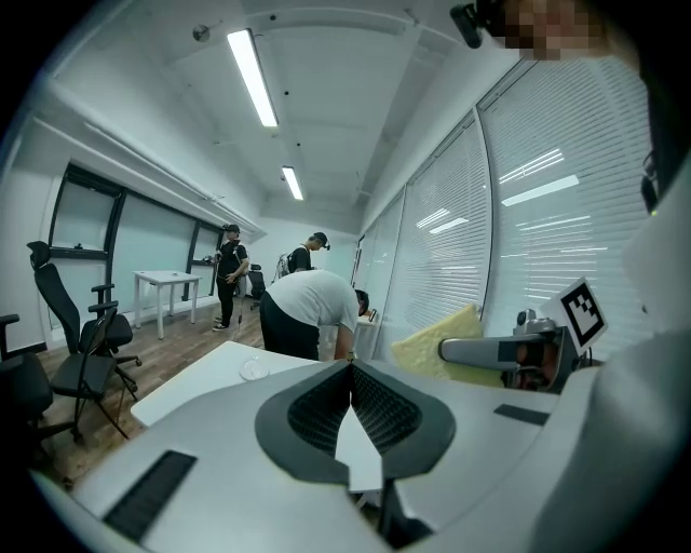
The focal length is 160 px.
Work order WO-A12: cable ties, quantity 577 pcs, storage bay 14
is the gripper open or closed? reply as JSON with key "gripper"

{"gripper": "closed"}

Less than 100 cm between the lens and the spot at (254, 369)? Answer yes or no.

yes

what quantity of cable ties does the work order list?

The work order lists 577 pcs of cable ties.

What depth would a depth sensor at the camera report for the spot at (417, 211) (centimeters)?

133 cm

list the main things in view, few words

people, office chairs, white tables, window blinds, ceiling lights, black-and-white marker, yellow slab

In three-dimensional space, how far apart are the spot at (371, 194) and the spot at (254, 369) (centimeters)?

397 cm

Find the distance between the spot at (420, 350) and the camera. Use centimeters.

16 cm

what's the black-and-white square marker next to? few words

a grey mechanical device

